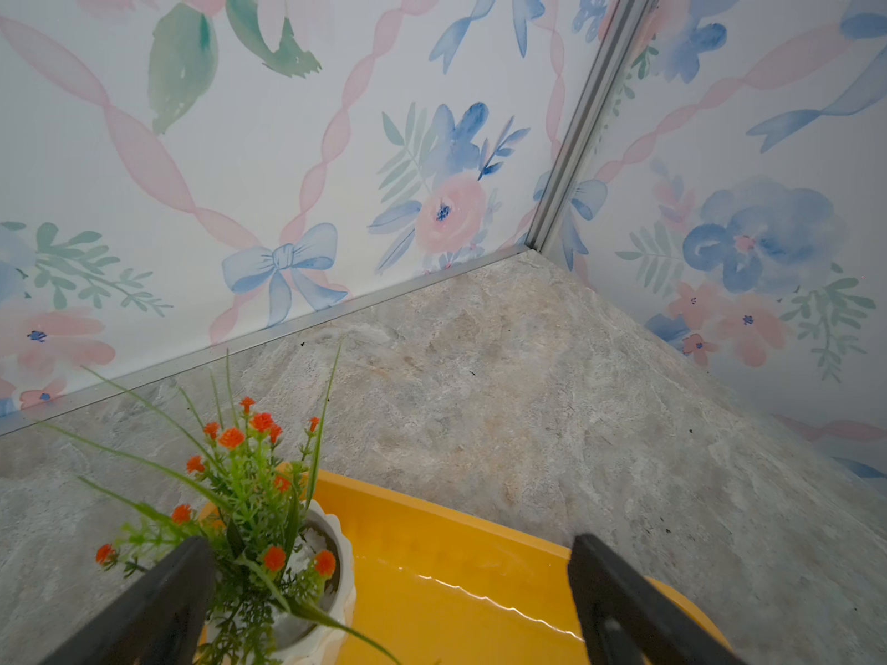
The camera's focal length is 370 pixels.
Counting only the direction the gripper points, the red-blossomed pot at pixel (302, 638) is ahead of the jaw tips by five centimetres.
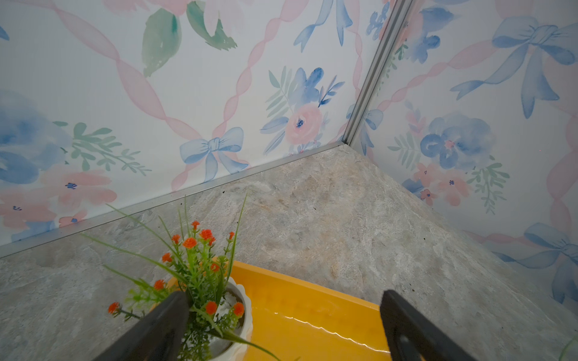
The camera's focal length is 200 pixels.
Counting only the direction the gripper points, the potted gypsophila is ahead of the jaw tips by three centimetres.
